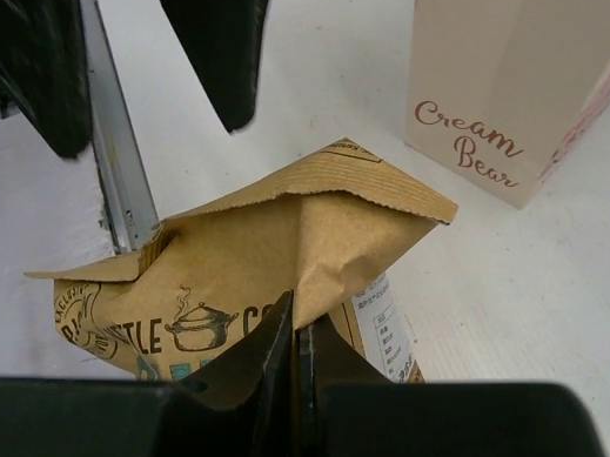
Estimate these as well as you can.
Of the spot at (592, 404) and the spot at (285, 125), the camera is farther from the spot at (285, 125).
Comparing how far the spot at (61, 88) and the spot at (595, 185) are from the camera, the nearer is the spot at (61, 88).
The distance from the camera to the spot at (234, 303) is 158 mm.
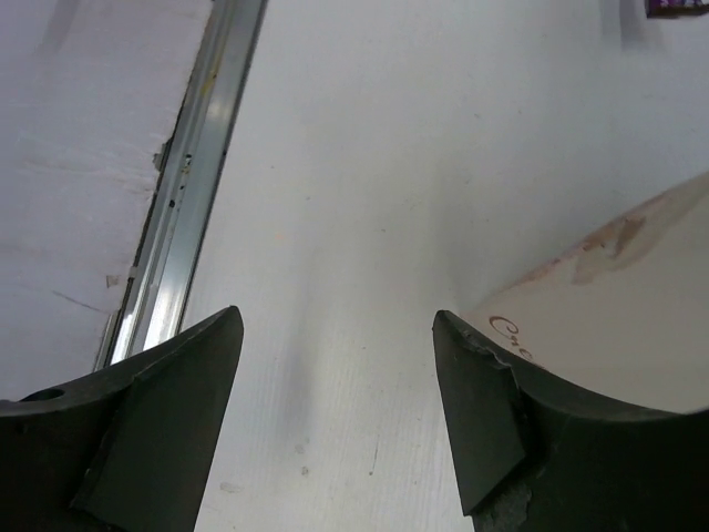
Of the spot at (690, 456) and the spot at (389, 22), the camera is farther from the spot at (389, 22).
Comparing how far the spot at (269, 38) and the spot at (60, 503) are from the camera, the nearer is the spot at (60, 503).
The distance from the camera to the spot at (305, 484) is 304 mm.
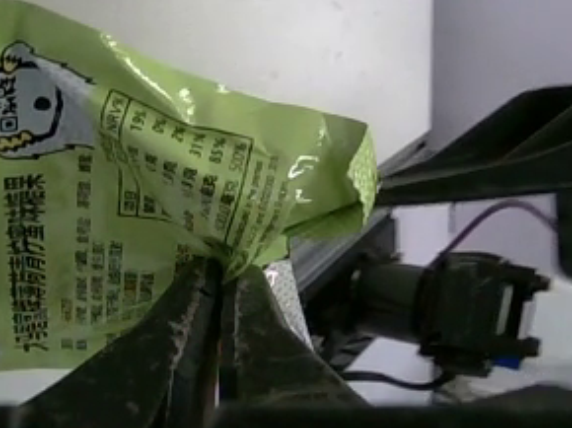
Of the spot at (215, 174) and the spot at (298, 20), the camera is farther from the spot at (298, 20).
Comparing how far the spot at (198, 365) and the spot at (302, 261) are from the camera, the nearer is the spot at (198, 365).
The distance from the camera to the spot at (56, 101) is 135 mm.
